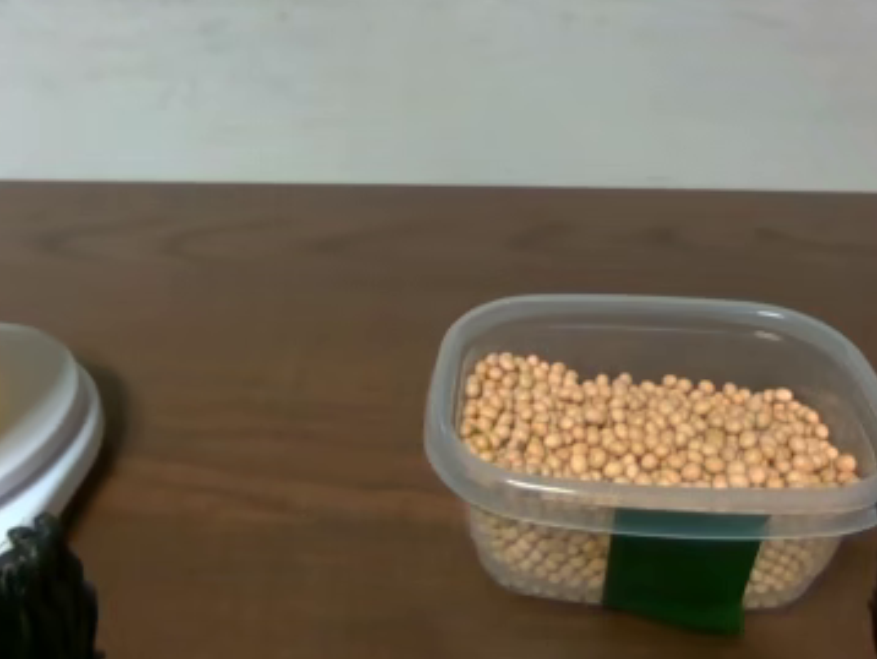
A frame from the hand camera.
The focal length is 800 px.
Q1. If you cut the photo in half but wanted to keep the green label at x=682, y=574, which half would you throw away, right or left?
Options: left | right
A1. left

Q2. If the wrist turned the camera toward the beans at x=652, y=425, would it be turning left or right?
Options: left | right
A2. right

Q3. Which way, right or left, should a helper shove the beans at x=652, y=425, as seen by the camera, so the gap between it and the gripper grows?
Options: left | right
A3. right

Q4. With the camera turning rightward, would whatever is at the centre of the current view leave the shot later or earlier than the green label at x=682, y=574?
Options: earlier | later
A4. earlier

